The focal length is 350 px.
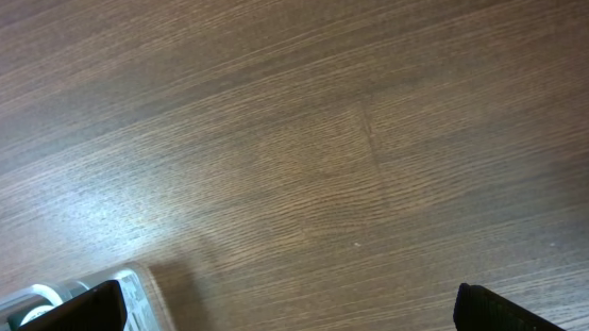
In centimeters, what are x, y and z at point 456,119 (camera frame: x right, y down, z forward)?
(13.6, -3.8, 28.7)

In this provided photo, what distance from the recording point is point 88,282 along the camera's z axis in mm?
317

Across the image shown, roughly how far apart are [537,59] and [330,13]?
0.580ft

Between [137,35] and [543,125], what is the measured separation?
1.196 ft

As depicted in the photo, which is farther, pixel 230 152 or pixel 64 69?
pixel 64 69

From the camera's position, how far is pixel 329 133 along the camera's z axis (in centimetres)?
29.9

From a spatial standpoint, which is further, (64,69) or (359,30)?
(64,69)

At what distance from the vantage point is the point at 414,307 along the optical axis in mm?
283

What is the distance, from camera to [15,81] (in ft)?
1.110

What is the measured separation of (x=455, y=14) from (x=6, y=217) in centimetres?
45.3

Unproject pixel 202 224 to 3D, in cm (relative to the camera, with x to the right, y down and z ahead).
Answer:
(-8.2, 5.2, 30.8)

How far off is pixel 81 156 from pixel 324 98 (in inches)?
9.22

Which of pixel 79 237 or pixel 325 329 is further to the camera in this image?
pixel 79 237

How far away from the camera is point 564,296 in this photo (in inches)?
10.60

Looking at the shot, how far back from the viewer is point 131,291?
0.948 ft

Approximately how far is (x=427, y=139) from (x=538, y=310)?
163 mm

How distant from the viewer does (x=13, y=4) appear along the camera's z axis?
0.342 metres

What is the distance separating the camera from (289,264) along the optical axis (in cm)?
29.7

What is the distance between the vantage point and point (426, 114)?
0.951 ft

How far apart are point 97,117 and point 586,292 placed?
1.466 feet

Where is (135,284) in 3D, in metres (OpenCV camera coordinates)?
(-0.138, 0.104, 0.298)
